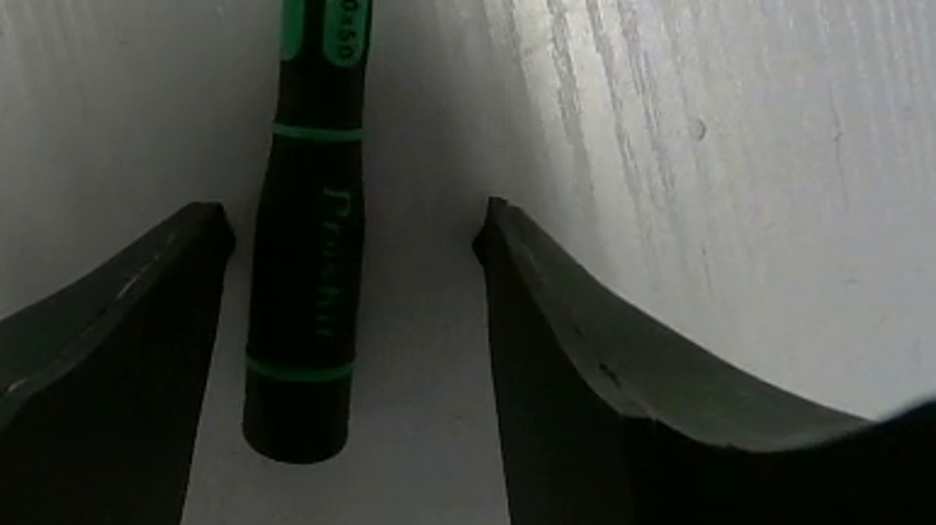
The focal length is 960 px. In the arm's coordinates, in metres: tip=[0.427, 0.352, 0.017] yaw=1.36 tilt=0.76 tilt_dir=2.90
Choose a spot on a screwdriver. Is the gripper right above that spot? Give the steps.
Screwdriver: at (312, 183)
Where the gripper would land: (351, 229)
Gap right in the image ≈ -0.006 m
Gap up in the image ≈ 0.009 m
Image right, in the arm's axes = (cos(yaw), sin(yaw)) = (cos(1.36), sin(1.36)) = (0.209, 0.978)
Image up, in the arm's axes = (-sin(yaw), cos(yaw)) = (-0.978, 0.209)
Move = gap right · image right + gap up · image up = -0.006 · (0.209, 0.978) + 0.009 · (-0.978, 0.209) = (-0.010, -0.004) m
Target = tip + move = (0.427, 0.352) + (-0.010, -0.004) = (0.417, 0.348) m
Distance to move = √((-0.010)² + (-0.004)²) = 0.011 m
Lined up (within 0.02 m)? 0.011 < 0.02, so yes
